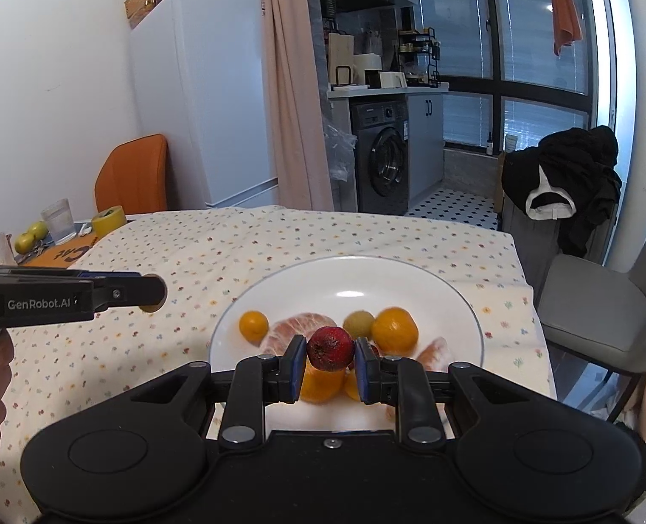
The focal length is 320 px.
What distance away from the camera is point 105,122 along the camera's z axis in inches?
42.21

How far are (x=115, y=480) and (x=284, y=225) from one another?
46.4 centimetres

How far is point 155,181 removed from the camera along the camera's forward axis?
1014 millimetres

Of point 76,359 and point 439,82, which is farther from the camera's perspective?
point 439,82

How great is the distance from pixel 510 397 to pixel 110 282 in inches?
7.43

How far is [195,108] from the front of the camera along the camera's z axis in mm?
913

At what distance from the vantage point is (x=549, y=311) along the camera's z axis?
659 millimetres

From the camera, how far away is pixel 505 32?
65.38 inches

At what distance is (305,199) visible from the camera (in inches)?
52.49

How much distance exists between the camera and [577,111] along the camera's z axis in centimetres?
158.2

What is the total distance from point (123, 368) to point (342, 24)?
8.384 feet

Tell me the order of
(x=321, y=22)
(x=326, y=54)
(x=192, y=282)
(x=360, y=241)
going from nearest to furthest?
(x=192, y=282)
(x=360, y=241)
(x=321, y=22)
(x=326, y=54)

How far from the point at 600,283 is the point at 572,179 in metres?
0.339

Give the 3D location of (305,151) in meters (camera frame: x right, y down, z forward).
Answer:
(-0.074, -0.457, 1.256)

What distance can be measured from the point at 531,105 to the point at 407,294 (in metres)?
2.537

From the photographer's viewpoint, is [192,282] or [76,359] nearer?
[76,359]

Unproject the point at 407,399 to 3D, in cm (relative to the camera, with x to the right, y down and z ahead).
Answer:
(2.1, 3.4, 7.0)

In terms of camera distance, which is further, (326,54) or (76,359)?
(326,54)

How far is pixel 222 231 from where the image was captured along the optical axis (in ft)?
1.588

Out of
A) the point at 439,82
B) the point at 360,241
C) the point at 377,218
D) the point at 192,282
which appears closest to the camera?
the point at 192,282

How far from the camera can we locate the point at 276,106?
112.4 cm

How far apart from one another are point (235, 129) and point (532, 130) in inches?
88.14

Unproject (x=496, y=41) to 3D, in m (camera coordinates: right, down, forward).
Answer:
(1.333, -1.739, 1.741)
